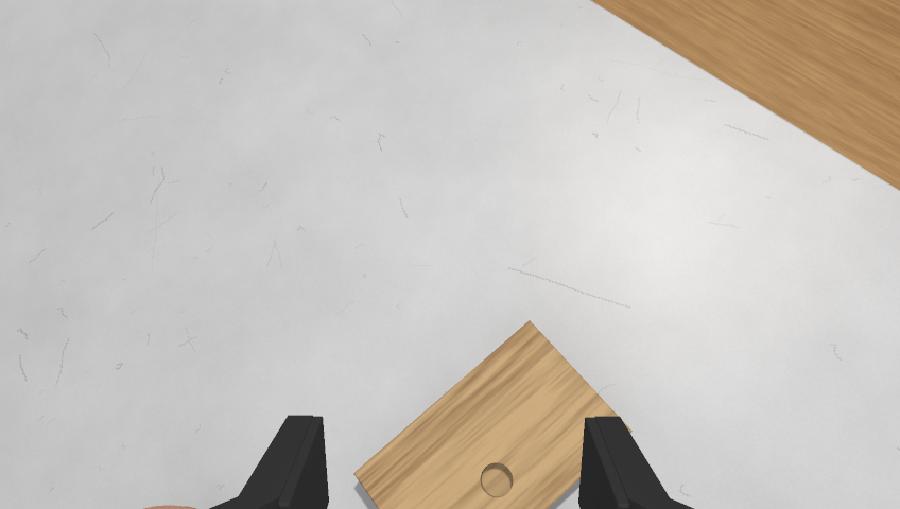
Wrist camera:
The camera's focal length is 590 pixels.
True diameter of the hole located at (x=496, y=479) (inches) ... 0.4
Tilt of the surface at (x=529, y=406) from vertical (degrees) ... 90
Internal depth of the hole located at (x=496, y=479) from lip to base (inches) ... 0.2
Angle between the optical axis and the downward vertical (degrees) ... 22
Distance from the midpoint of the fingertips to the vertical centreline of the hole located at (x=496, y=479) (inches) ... 0.3
